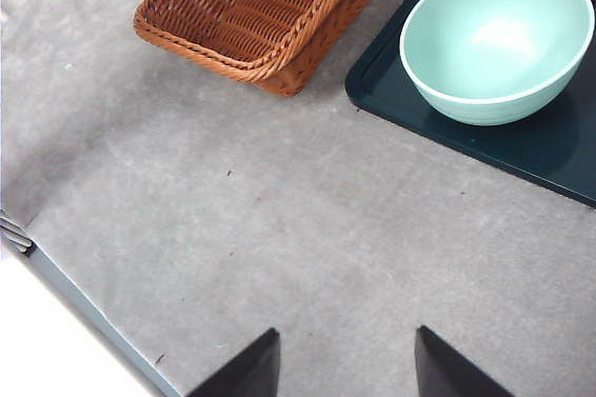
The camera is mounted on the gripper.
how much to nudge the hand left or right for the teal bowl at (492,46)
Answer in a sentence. The lateral shift required before the jaws line up with the teal bowl at (492,46) is 0.111 metres right.
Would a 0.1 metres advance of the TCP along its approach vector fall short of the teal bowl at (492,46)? yes
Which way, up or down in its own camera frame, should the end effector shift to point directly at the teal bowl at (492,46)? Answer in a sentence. To point straight at the teal bowl at (492,46), the robot's hand shifts in its camera picture up.
